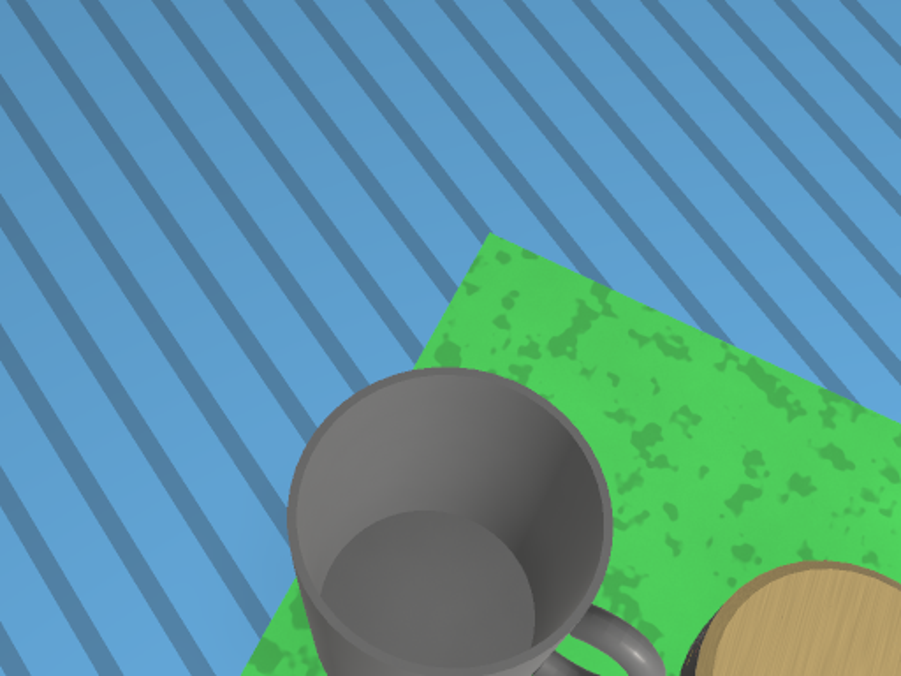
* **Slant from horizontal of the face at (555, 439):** 87°
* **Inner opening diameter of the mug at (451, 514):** 0.079 m
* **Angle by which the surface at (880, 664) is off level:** 0°
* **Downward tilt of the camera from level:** 63°
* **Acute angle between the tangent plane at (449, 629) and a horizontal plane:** 0°
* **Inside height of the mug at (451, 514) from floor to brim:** 0.091 m
